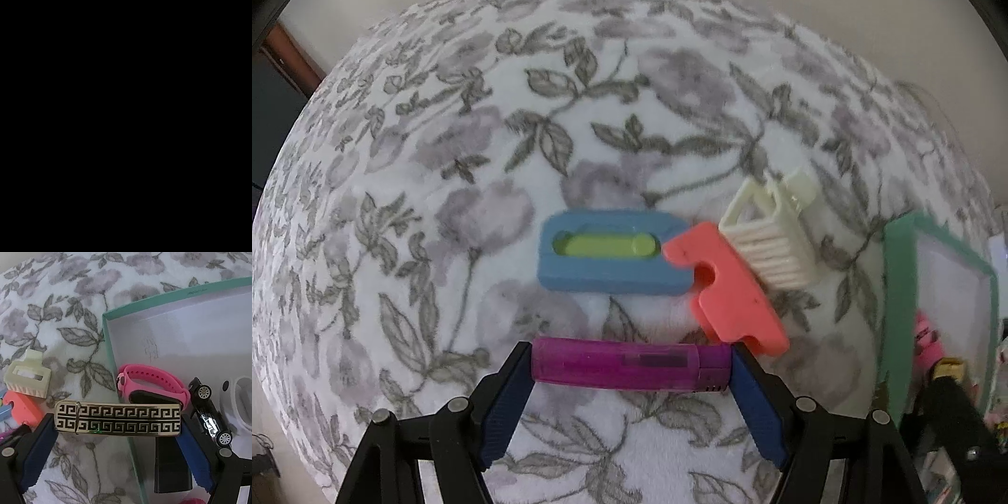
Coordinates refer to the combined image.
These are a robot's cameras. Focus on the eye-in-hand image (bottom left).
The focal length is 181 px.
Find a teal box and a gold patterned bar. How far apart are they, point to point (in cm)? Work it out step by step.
Teal box: at (171, 296), depth ≈ 18.2 cm
Gold patterned bar: at (117, 421), depth ≈ 10.4 cm
Gap in the image plane ≈ 12.6 cm
Depth gap = 18.2 - 10.4 = 7.8 cm
Straight-line distance = √(gap in the image plane² + depth gap²) = √(12.6² + 7.8²) = 14.8 cm
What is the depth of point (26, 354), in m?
0.200
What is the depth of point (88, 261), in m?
0.269
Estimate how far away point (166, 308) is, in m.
0.196
